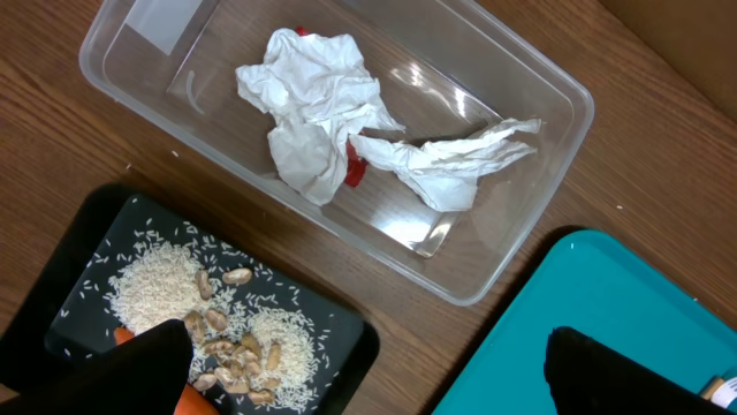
Query: Say the depth of the surface at (639, 238). Give it in cm.
Result: Maybe 39.4cm.
Query: what depth is the surface at (38, 140) at
Give it in cm.
Result: 32.1cm, roughly.
Query: What's the z-distance of the surface at (425, 61) from the camera? Give it in cm.
Result: 35.3cm or so.
Query: Judge whether the surface at (42, 125) lies more than 60cm away from the camera.
Result: no
